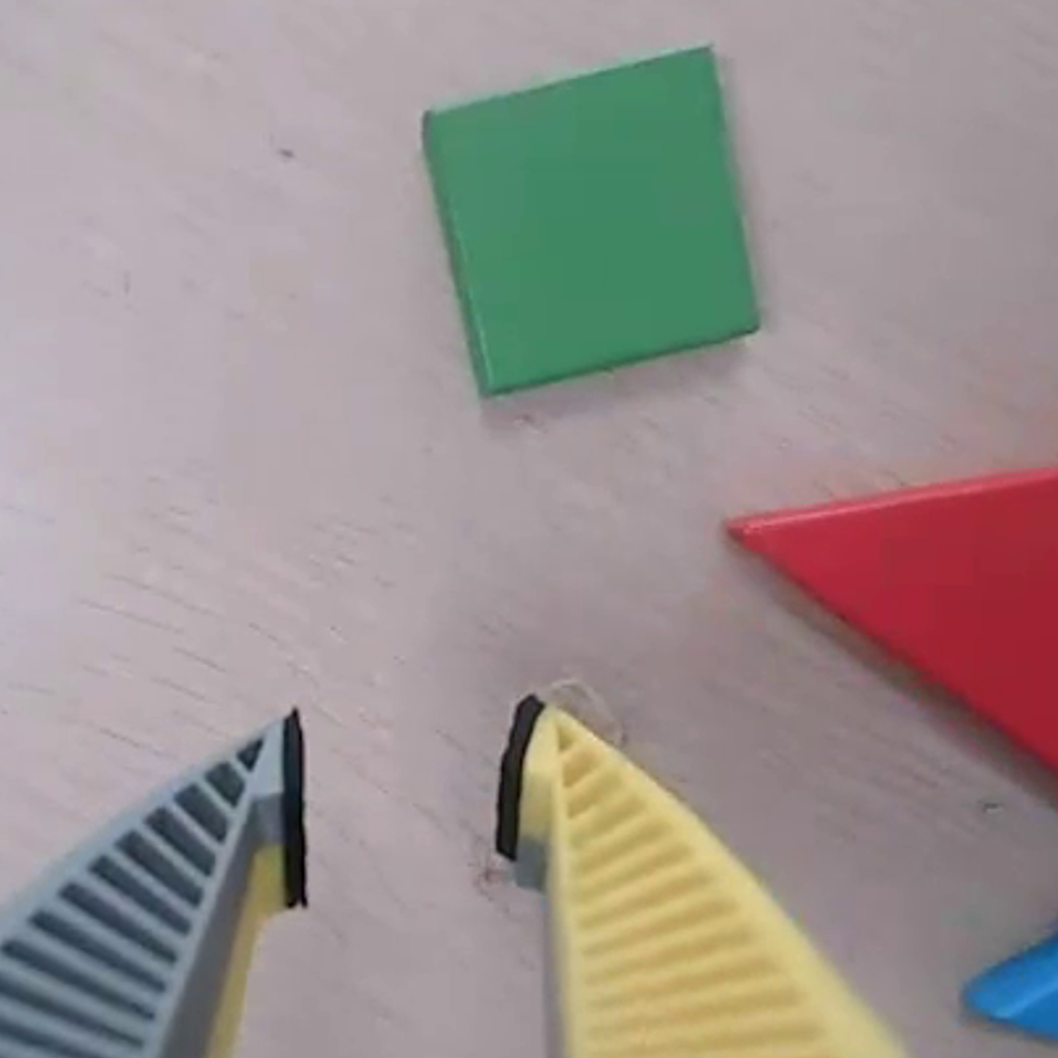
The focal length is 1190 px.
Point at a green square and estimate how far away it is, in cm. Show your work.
Position in the image: (589, 213)
Edge pixels: (449, 255), (738, 188)
Apparent size = sqrt((738 - 449)^2 + (255 - 188)^2) = 297 px
Actual size ≈ 3.7 cm
Depth = focal length * actual size / apparent size = 1190 * 3.7 / 297 = 14.8 cm
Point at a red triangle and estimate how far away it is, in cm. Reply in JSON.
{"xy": [1048, 618], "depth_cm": 15.9}
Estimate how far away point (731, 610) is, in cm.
16.4
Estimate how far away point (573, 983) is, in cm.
9.2
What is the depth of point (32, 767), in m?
0.17
